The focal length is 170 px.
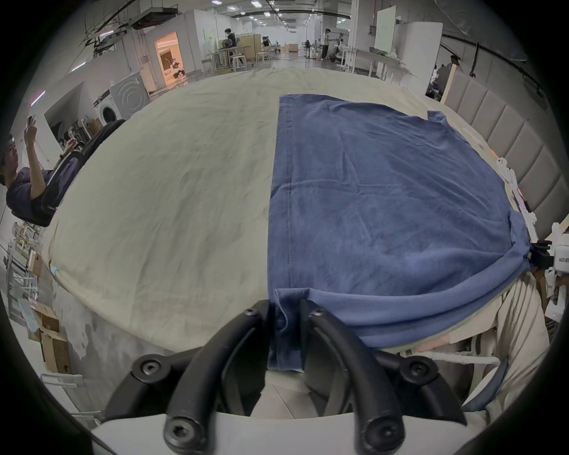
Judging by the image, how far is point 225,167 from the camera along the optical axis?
0.627 ft

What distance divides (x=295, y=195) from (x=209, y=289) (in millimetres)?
120

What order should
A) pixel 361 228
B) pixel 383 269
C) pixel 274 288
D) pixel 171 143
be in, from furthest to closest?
pixel 171 143 → pixel 361 228 → pixel 383 269 → pixel 274 288

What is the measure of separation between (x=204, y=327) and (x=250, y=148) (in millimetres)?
213

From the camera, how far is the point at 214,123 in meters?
0.259

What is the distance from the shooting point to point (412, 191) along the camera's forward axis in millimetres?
175

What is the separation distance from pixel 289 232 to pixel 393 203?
144 millimetres

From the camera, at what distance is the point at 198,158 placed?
20.5cm

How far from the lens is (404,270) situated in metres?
0.145

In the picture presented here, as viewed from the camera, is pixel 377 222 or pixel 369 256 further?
pixel 377 222

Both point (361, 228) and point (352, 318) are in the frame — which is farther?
point (361, 228)

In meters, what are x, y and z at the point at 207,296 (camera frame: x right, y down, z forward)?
(-0.064, 0.056, 0.123)

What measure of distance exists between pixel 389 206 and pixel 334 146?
108 mm

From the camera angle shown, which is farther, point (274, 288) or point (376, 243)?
point (376, 243)

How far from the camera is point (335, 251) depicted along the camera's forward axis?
154 mm

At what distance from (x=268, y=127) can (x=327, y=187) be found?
0.493 feet

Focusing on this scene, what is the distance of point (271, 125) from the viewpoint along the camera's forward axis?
0.239 metres

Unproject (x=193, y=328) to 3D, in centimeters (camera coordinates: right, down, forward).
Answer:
(-7.7, 8.4, 11.2)

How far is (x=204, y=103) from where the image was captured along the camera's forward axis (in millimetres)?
345

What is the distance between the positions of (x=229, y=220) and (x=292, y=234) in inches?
2.41

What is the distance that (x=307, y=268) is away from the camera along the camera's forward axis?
0.136 m

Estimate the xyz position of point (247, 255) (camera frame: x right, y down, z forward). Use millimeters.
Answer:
(-32, 23, 139)

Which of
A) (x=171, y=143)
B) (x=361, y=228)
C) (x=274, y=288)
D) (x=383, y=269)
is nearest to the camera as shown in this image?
(x=274, y=288)
